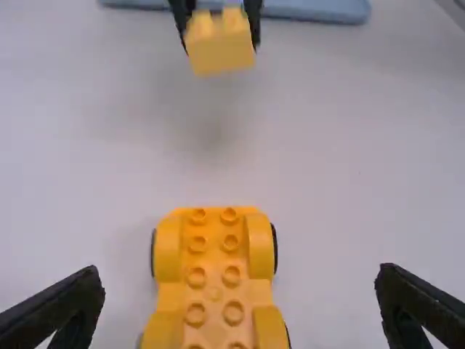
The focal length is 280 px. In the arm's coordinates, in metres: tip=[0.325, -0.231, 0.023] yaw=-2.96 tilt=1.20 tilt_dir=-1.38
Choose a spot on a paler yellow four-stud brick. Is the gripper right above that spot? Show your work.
Paler yellow four-stud brick: at (219, 40)
Where the gripper would land: (242, 314)
Gap right in the picture: about -0.008 m
Gap up in the picture: about 0.102 m
Picture right, in the arm's axes = (cos(yaw), sin(yaw)) = (cos(-2.96), sin(-2.96)) = (-0.984, -0.181)
Picture up, in the arm's axes = (-sin(yaw), cos(yaw)) = (0.181, -0.984)
Move = gap right * picture right + gap up * picture up = -0.008 * (-0.984, -0.181) + 0.102 * (0.181, -0.984) = (0.026, -0.099) m
Goal = tip + move = (0.325, -0.231) + (0.026, -0.099) = (0.351, -0.330) m
Length of the move = sqrt(0.026^2 + (-0.099)^2) = 0.102 m
Lined up (within 0.02 m)? 0.102 >= 0.02, so no
